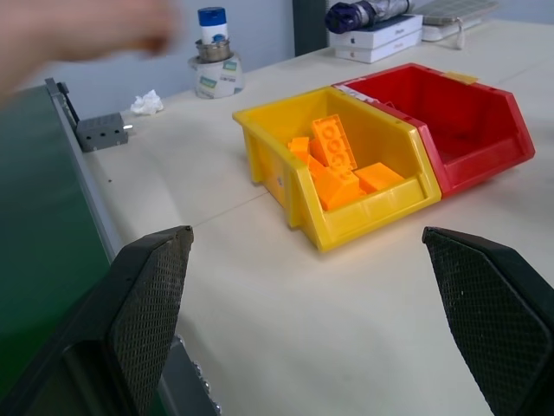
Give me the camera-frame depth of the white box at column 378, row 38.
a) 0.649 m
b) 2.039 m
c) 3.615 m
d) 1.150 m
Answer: a
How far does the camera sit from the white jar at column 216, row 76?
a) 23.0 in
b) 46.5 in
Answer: a
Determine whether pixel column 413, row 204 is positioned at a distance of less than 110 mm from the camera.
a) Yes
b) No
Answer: b
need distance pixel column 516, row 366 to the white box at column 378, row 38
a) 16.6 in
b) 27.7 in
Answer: b
